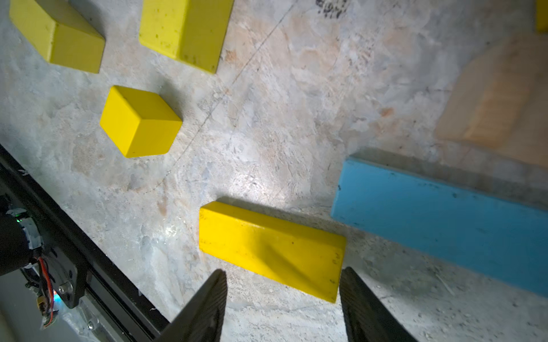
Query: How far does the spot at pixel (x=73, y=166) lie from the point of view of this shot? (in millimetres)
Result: 185mm from the camera.
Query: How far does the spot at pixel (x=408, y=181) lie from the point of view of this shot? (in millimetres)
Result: 77mm from the camera.
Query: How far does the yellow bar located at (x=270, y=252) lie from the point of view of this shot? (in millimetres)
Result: 107mm from the camera.
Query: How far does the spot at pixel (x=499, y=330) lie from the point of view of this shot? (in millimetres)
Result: 87mm from the camera.
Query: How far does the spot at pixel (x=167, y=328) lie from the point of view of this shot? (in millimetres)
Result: 62mm from the camera.
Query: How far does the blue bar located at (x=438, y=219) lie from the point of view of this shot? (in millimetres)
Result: 77mm from the camera.
